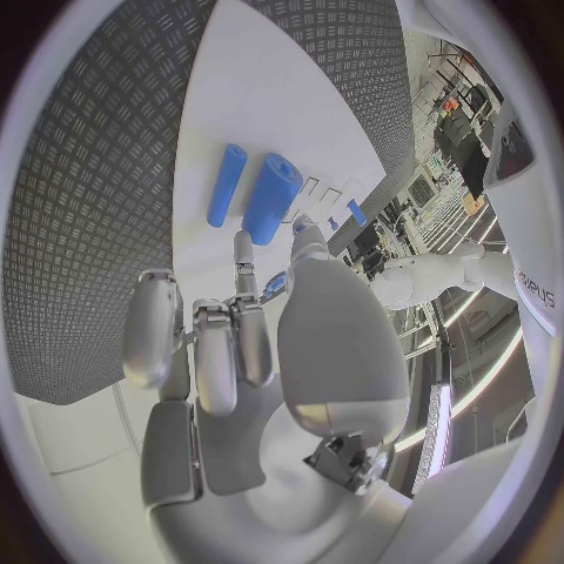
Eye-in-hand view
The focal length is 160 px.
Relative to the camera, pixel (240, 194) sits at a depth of 0.124 m.
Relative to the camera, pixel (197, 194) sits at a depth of 0.099 m.
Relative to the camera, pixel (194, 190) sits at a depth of 0.095 m.
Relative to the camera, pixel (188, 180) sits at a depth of 0.087 m.
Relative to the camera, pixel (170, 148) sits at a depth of 0.067 m.
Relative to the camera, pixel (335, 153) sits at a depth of 0.146 m.
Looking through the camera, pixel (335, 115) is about 0.104 m away.
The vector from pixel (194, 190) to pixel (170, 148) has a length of 0.030 m.
